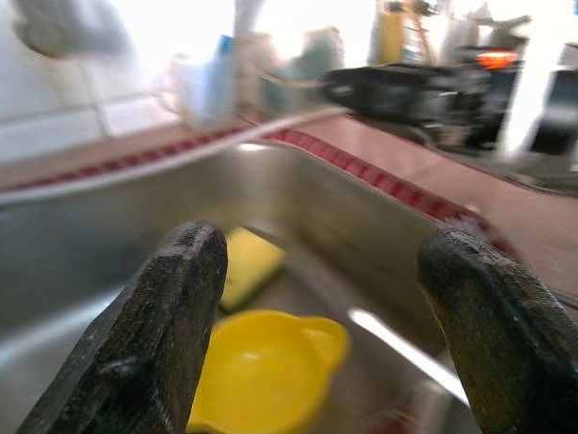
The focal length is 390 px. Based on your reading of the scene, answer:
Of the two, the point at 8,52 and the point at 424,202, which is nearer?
the point at 424,202

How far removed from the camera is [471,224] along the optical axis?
0.272m

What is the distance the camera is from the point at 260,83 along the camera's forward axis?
1.328 ft

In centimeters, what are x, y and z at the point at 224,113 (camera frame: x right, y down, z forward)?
(-7.1, -11.4, 42.4)

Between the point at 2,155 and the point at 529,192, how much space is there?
476mm

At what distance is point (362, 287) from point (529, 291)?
0.325 metres

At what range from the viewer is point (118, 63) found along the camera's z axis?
399 millimetres

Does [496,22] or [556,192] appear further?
[496,22]

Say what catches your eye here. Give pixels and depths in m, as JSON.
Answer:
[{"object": "yellow cup", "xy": [260, 368], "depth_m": 0.321}]

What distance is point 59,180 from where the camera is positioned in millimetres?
344

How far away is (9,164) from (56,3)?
0.512 feet

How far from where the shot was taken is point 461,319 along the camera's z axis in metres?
0.082

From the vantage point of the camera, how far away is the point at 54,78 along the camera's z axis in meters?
0.372

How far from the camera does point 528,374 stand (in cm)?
6.1

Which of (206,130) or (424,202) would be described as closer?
(424,202)

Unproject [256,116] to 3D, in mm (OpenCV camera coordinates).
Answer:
(-37, -114, 434)

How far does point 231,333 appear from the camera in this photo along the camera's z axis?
32.4 centimetres

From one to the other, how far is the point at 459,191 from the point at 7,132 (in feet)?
1.362
